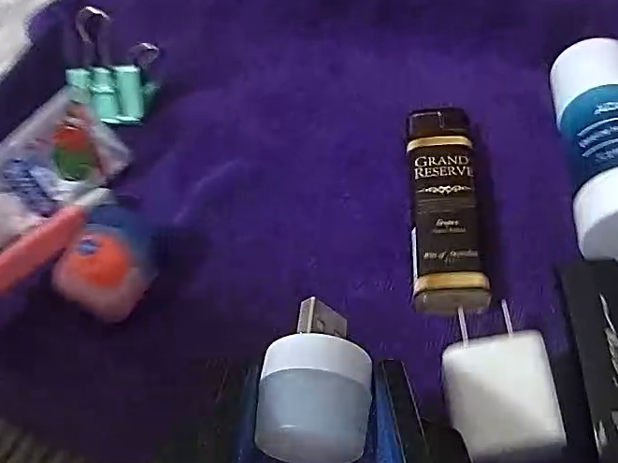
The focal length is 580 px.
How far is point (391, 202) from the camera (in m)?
0.198
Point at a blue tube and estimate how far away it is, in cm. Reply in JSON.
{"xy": [614, 155], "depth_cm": 15.2}
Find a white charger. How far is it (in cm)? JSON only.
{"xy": [506, 404], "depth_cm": 12.7}
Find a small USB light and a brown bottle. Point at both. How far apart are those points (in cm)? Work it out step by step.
Small USB light: at (311, 404), depth: about 10.6 cm
Brown bottle: at (447, 212), depth: about 18.0 cm
Offset in the image plane: about 5.8 cm
Depth offset = 18.0 - 10.6 = 7.4 cm
Total distance = sqrt(offset in the image plane^2 + depth offset^2) = sqrt(5.8^2 + 7.4^2) = 9.4 cm
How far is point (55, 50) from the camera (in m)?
0.267
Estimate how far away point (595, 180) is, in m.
0.154
